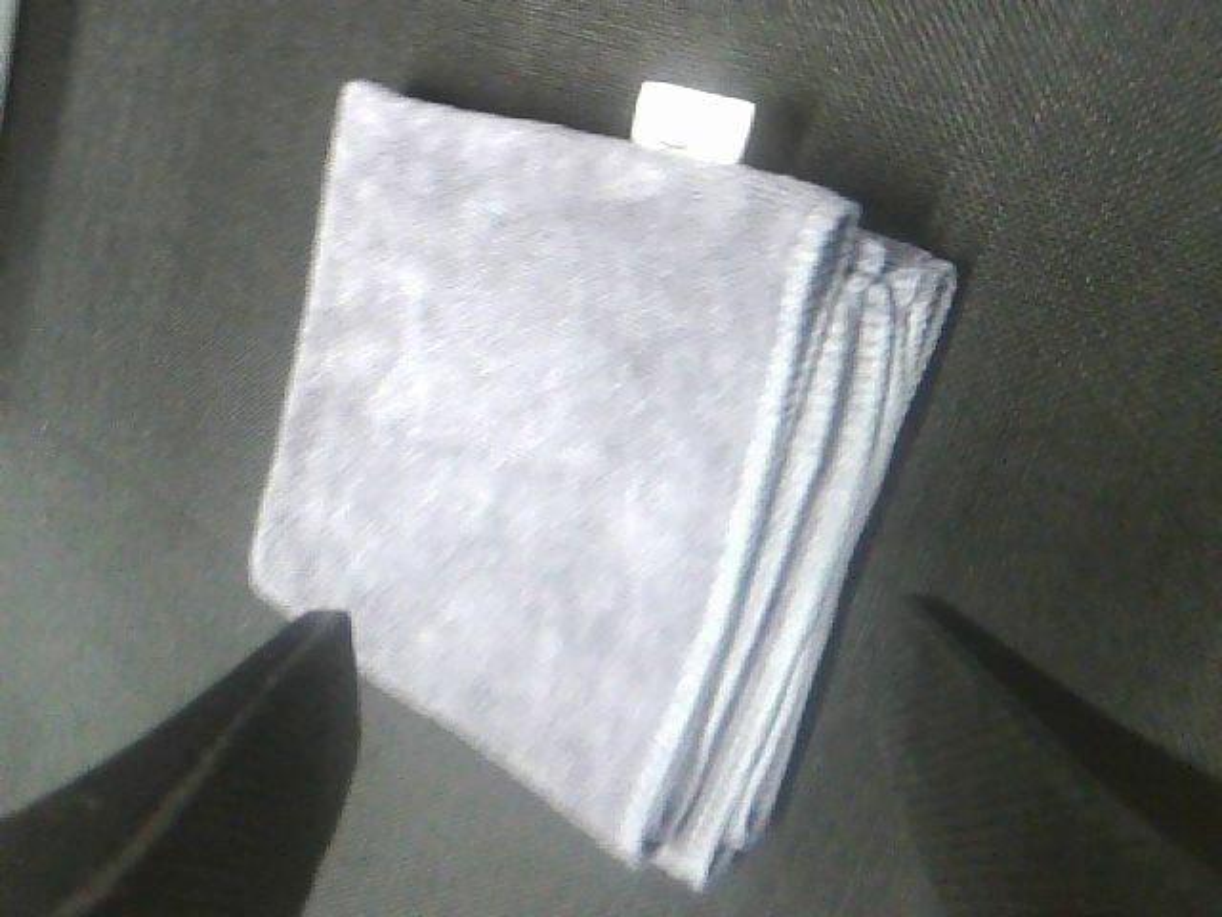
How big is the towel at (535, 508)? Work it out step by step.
Actual span ~ 15.6 cm
Opposite edges: (457, 732), (661, 152)
Apparent span = sqrt((661 - 457)**2 + (732 - 152)**2) = 615 px
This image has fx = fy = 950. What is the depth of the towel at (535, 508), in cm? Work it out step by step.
Distance from the camera = focal length * actual span / apparent span = 950 * 15.6 / 615 = 24.1 cm
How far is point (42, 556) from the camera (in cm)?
40.4
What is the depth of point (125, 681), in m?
0.377
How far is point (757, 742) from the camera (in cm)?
22.1
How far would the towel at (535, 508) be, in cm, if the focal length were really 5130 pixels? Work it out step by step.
Distance from the camera = focal length * actual span / apparent span = 5130 * 15.6 / 615 = 130.1 cm
